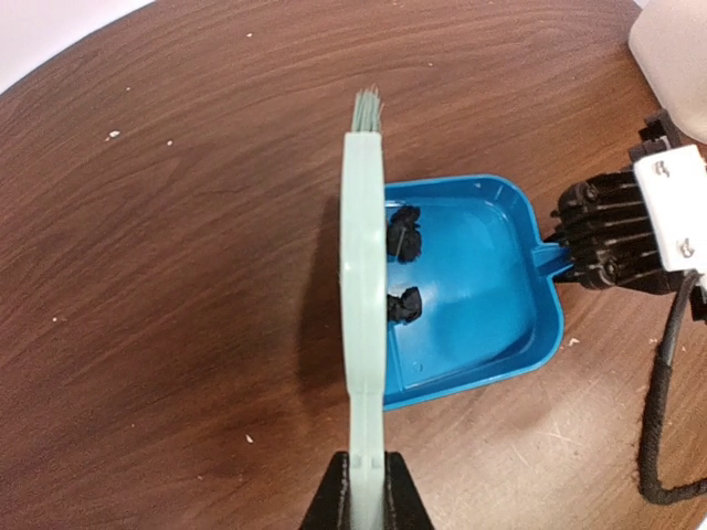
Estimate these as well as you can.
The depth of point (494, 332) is 8.1 inches.
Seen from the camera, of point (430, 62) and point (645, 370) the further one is point (430, 62).
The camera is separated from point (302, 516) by 6.8 inches.
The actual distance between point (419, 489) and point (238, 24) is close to 14.9 inches.
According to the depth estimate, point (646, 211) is 3.5 inches from the camera.
